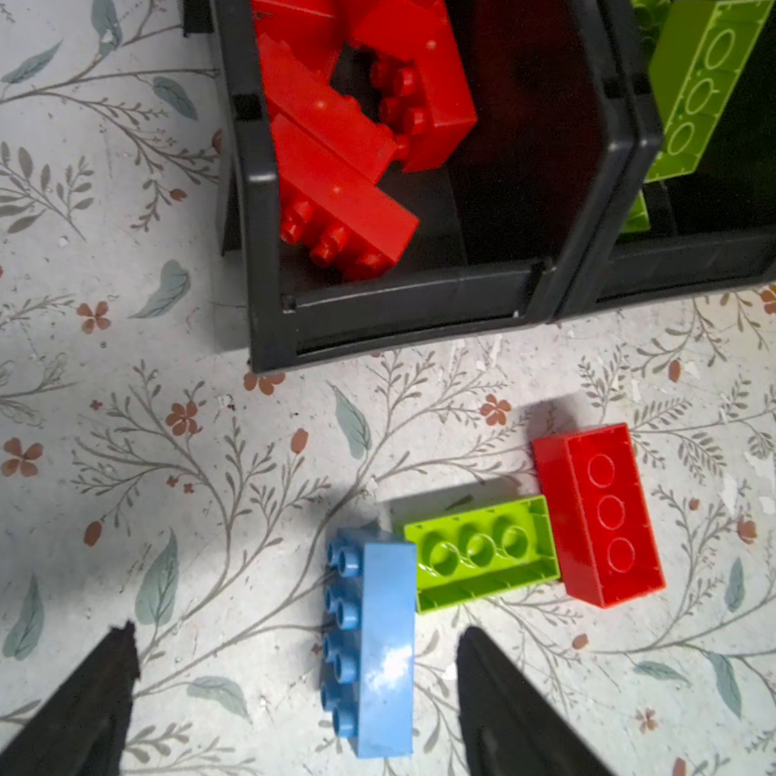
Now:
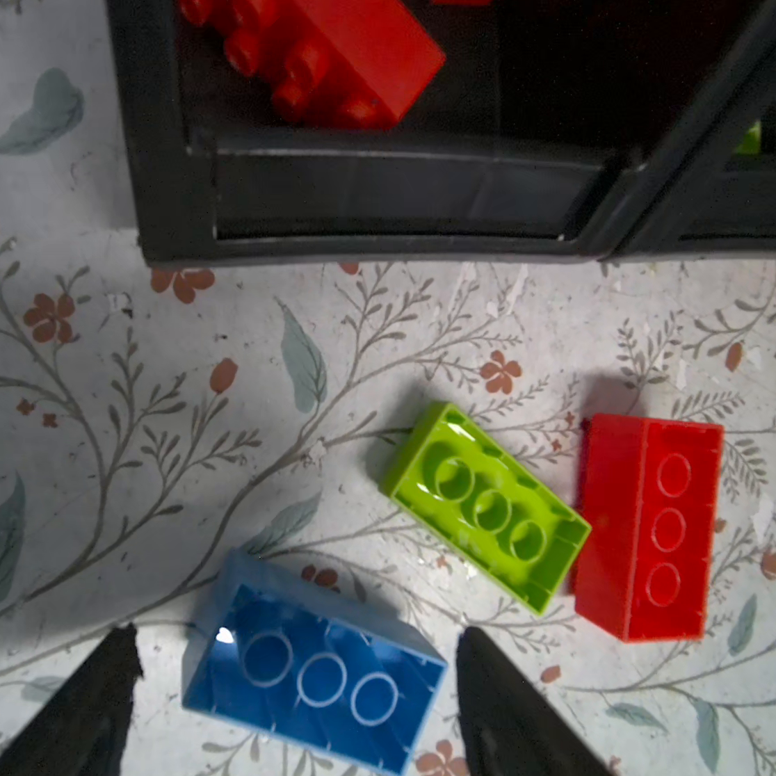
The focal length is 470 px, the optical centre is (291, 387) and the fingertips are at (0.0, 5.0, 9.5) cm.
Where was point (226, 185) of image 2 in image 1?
[301, 323]
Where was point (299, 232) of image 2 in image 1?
[345, 341]
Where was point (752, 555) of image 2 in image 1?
[728, 525]
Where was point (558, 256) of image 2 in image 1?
[516, 326]
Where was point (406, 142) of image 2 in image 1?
[404, 280]
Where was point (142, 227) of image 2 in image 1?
[251, 354]
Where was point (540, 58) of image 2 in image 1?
[482, 197]
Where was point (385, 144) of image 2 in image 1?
[392, 283]
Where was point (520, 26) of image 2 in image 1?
[464, 174]
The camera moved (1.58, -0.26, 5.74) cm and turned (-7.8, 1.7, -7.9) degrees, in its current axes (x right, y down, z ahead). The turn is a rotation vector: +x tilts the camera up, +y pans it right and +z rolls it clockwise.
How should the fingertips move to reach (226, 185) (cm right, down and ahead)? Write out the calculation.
Match in image 1: (301, 323)
Lens distortion: small
With the camera's turn undone = (301, 323) rotated by (7.8, -1.7, 7.9) degrees = (301, 258)
Parallax in x = 301 - 226 = 75 px
Pixels from centre = 301 - 291 = 10 px
Depth = (focal length * move right - pixels from centre * move ahead) / parallax = (470 * 1.58 - 10 * 5.74) / 75 = (742.6 - 57.4) / 75 = 685.2 / 75 = 9.1 cm
Right of the camera ~ -1.3 cm
Down from the camera ~ -3.7 cm
Offset = (right, down, depth) - fingertips = (-1.3, -3.7, 9.1) - (0.0, 5.0, 9.5) = (-1.3, -8.7, -0.4) cm
Between the fingers? no
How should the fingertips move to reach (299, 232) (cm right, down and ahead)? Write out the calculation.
Match in image 1: (345, 341)
Lens distortion: small, but non-square pixels can throw off triangulation
Estimated depth ~ 10.4 cm
Right of the camera ~ 0.2 cm
Down from the camera ~ -3.2 cm
Offset = (right, down, depth) - fingertips = (0.2, -3.2, 10.4) - (0.0, 5.0, 9.5) = (0.2, -8.2, 0.9) cm
Between the fingers? no
